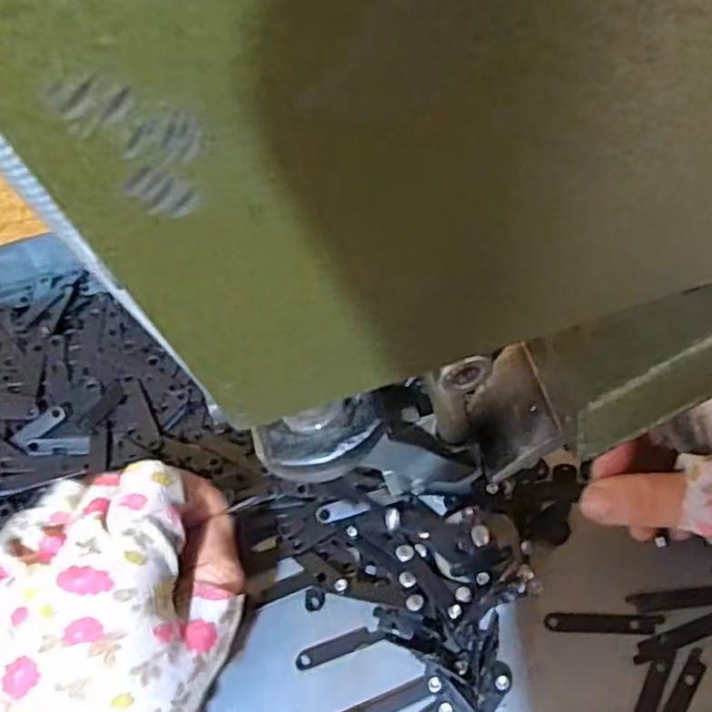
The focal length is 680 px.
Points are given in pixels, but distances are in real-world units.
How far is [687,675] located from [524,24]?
11.52 inches

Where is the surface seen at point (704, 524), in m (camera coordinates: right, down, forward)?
(0.126, 0.061, 0.222)

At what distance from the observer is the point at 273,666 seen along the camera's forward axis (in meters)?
0.313

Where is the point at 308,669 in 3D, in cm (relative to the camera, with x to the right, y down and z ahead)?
(-1.9, 14.4, 30.8)

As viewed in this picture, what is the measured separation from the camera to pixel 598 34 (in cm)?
6.9

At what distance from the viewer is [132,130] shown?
6.9 cm

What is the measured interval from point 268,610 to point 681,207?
0.286m

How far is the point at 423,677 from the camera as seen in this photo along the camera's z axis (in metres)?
0.290

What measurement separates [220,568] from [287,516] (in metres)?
0.065

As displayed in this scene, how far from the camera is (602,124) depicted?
78 millimetres

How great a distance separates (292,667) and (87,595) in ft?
0.358

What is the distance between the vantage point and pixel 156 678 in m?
0.241

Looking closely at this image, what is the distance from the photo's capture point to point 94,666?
0.769 ft

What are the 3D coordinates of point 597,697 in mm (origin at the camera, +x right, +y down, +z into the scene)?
(105, 150, 270)

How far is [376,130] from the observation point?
0.073 metres

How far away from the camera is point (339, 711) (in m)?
0.293

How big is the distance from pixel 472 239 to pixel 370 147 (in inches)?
0.82

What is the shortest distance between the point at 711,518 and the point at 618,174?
0.602 ft

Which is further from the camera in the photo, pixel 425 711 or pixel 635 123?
pixel 425 711

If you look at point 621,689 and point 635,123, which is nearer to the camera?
point 635,123
